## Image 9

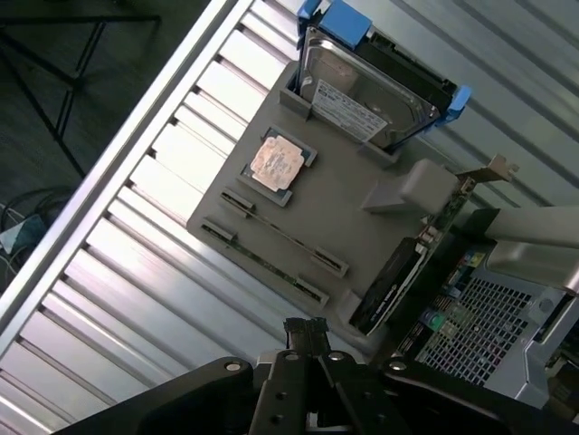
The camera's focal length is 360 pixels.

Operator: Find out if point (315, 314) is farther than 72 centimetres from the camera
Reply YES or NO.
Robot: NO.
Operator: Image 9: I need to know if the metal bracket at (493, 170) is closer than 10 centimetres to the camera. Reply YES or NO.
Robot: NO.
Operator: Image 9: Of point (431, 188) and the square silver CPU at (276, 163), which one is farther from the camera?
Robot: The square silver CPU at (276, 163).
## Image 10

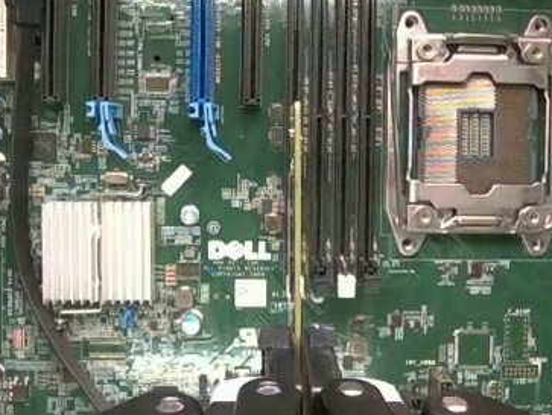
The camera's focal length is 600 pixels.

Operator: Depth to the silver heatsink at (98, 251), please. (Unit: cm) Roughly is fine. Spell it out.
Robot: Twenty-five centimetres.
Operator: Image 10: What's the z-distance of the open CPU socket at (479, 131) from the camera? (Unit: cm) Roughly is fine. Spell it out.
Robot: Twenty-five centimetres.
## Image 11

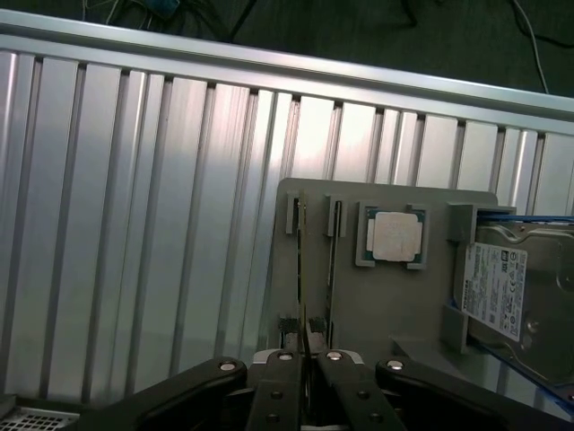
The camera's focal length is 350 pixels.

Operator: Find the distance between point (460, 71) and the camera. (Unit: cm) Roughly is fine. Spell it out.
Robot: One hundred sixteen centimetres.
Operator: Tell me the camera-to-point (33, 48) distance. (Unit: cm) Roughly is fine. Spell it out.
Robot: Thirty-two centimetres.
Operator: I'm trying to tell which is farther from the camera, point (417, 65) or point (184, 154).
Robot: Point (417, 65).
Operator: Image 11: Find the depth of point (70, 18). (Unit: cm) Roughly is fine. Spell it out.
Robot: One hundred fourteen centimetres.
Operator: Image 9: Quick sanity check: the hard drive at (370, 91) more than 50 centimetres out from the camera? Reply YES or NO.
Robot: NO.
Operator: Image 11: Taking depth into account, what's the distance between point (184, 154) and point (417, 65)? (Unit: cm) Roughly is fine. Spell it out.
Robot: One hundred seven centimetres.
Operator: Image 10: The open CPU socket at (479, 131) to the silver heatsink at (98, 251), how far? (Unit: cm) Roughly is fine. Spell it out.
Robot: Seventeen centimetres.
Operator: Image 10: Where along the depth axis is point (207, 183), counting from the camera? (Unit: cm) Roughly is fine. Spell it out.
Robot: Twenty-five centimetres.
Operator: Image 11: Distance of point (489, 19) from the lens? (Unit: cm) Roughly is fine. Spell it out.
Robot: One hundred sixteen centimetres.
